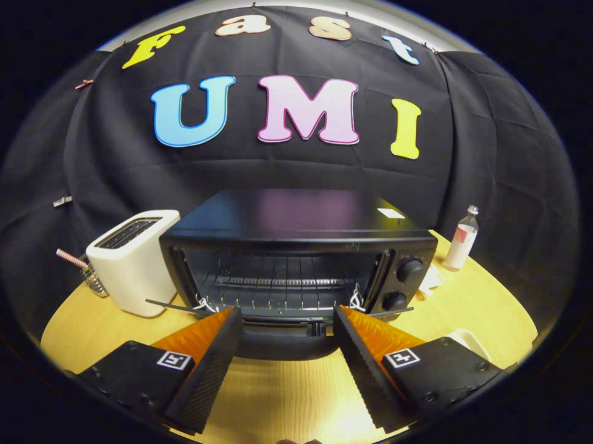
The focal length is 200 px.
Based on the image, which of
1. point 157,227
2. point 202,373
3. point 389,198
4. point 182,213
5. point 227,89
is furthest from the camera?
point 389,198

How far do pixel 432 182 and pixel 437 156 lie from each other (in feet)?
0.49

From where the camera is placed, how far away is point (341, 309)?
0.13m

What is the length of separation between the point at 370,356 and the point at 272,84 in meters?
0.79

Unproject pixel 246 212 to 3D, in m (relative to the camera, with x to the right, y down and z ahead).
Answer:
(-0.069, -0.015, 0.272)

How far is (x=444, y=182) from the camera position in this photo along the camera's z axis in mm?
809

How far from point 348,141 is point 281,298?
25.14 inches

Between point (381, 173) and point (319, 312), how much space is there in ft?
2.21

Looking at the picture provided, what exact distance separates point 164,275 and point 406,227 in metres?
0.40

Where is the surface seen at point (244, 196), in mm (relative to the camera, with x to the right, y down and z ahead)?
(-93, -53, 352)

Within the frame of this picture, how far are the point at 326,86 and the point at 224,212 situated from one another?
662mm

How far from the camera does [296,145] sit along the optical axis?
2.135 feet

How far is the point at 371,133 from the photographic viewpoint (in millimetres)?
667

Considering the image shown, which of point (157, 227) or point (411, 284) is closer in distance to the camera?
point (411, 284)

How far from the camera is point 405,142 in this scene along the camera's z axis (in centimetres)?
69.9

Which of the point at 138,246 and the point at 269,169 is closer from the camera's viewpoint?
the point at 138,246

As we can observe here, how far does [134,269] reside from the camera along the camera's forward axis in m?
0.22

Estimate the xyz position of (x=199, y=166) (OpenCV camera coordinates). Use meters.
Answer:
(-0.333, -0.227, 0.624)

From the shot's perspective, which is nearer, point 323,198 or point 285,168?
point 323,198

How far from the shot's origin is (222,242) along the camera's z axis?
0.649ft

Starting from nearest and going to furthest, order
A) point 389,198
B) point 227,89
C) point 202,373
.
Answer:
point 202,373 < point 227,89 < point 389,198

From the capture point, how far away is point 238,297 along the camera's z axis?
0.30 metres

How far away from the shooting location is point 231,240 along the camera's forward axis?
0.649ft
